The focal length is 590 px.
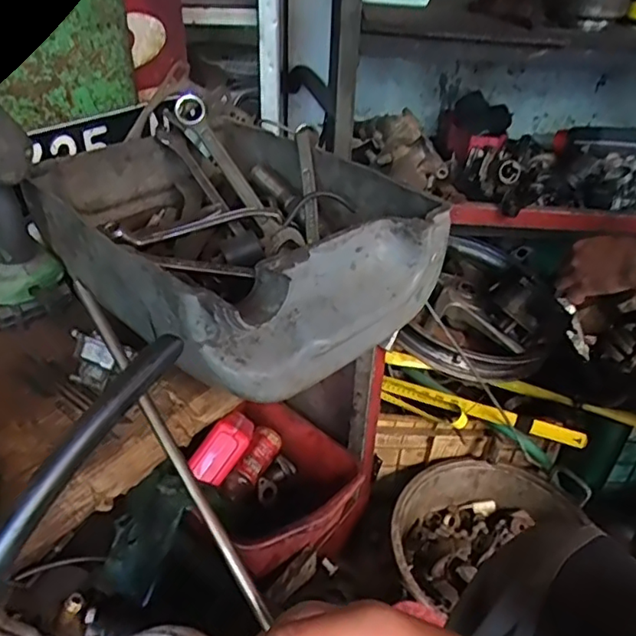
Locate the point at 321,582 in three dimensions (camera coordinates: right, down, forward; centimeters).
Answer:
(0.5, 39.2, 87.2)

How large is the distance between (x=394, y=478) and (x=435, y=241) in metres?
0.676

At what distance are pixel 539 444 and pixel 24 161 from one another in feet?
2.829

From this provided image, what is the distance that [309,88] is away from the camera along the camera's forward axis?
4.152 feet

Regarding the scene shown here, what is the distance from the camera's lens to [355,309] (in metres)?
0.514

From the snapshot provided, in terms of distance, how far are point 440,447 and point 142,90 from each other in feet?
2.442

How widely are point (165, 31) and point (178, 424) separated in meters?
0.535

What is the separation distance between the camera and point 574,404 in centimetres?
100.7

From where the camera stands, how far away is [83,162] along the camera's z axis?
657 mm

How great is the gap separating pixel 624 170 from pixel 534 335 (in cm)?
32.7

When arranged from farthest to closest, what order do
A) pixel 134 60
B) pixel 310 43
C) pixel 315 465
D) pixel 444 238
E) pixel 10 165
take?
pixel 310 43
pixel 315 465
pixel 134 60
pixel 444 238
pixel 10 165

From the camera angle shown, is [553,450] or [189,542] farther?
[553,450]

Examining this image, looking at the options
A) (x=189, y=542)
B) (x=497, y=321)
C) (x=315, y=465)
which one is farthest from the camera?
(x=497, y=321)

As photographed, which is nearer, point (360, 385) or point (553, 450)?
point (360, 385)

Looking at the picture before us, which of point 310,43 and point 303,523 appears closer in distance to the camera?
point 303,523

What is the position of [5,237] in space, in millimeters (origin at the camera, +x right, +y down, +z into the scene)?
(-289, -75, 546)

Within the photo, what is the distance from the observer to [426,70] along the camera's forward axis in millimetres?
1255

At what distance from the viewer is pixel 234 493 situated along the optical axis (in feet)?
2.965

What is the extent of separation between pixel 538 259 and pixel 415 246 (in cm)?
89.3

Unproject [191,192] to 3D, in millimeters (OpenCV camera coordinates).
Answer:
(-153, -151, 711)

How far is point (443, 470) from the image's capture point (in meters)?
1.025

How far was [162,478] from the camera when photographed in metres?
0.810

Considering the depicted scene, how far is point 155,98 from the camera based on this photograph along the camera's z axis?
677 mm
